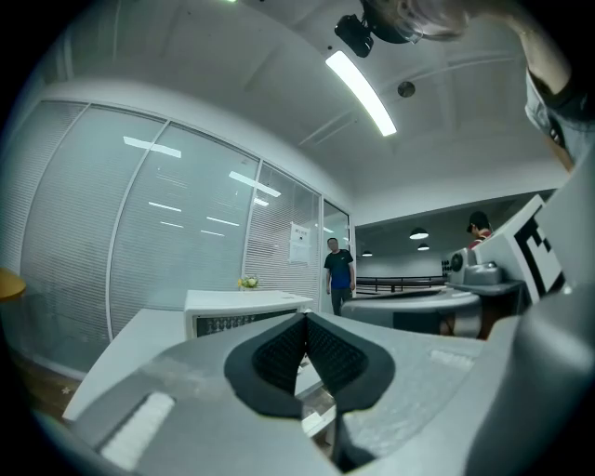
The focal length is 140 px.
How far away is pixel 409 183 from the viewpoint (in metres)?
2.06

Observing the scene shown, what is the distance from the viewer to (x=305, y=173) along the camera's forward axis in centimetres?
200.5

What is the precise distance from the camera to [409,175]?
205.8 centimetres

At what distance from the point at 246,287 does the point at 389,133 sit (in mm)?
2354

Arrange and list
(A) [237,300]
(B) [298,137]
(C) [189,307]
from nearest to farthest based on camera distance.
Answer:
(C) [189,307], (A) [237,300], (B) [298,137]

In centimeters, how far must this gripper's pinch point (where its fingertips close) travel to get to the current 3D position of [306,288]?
170.6

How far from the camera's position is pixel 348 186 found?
9.330ft

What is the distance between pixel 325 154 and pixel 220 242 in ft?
8.05

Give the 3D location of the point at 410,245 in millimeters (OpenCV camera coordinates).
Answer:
(4059, 163, 4465)

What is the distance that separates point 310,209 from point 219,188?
47.16 inches

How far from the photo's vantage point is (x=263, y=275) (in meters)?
1.36

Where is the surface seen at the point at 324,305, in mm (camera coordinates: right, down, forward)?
(349, 960, 1979)

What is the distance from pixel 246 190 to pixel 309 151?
1453mm

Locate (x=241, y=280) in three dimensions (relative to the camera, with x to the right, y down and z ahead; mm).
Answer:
(-472, 304, 1025)

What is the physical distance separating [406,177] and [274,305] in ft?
9.79

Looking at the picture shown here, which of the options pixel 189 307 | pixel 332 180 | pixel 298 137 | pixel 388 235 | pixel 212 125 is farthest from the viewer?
pixel 388 235

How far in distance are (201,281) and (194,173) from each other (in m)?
0.94

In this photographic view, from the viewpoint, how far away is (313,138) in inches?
87.77

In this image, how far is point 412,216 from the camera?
2.07 m

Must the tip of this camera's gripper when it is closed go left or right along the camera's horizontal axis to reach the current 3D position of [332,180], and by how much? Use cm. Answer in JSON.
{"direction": "right", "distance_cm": 56.6}

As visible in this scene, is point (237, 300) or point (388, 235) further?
point (388, 235)

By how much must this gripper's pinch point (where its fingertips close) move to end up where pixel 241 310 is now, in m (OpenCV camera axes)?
(-0.168, 0.131, 0.223)

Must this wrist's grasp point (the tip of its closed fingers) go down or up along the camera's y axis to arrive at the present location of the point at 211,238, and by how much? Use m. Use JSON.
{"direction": "up", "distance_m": 0.080}

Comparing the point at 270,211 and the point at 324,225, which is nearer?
the point at 270,211

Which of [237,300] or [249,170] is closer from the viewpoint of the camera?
[237,300]

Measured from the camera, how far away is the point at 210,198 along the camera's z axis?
109.6 cm

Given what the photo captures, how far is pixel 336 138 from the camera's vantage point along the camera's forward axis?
226.4cm
